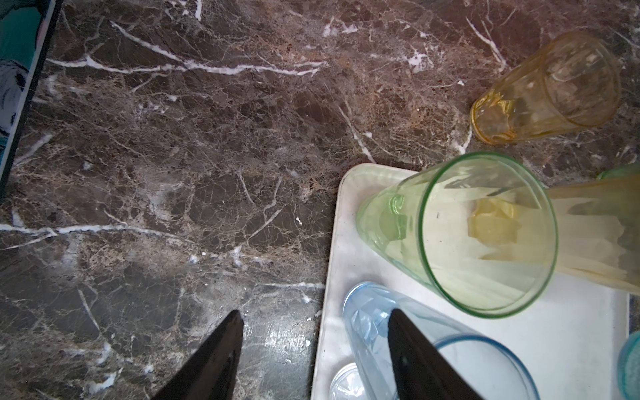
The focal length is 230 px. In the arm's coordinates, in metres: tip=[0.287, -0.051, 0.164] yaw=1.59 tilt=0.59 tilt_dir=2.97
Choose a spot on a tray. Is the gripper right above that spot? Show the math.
Tray: pixel (567, 335)
Going straight down, the gripper lands at: (292, 260)
Gap right in the image ≈ 0.338 m
Gap up in the image ≈ -0.091 m
Image right, in the arm's axes = (cos(yaw), sin(yaw)) = (cos(1.59), sin(1.59)) = (-0.019, 1.000)
Image up, in the arm's axes = (-sin(yaw), cos(yaw)) = (-1.000, -0.019)
Move = gap right × image right + gap up × image up = 0.338 × (-0.019, 1.000) + (-0.091) × (-1.000, -0.019) = (0.085, 0.340) m
Target = tip + move = (0.287, -0.051) + (0.085, 0.340) = (0.372, 0.289) m
Length of the move = √(0.085² + 0.340²) = 0.350 m
Lined up (within 0.02 m)? 0.350 ≥ 0.02, so no
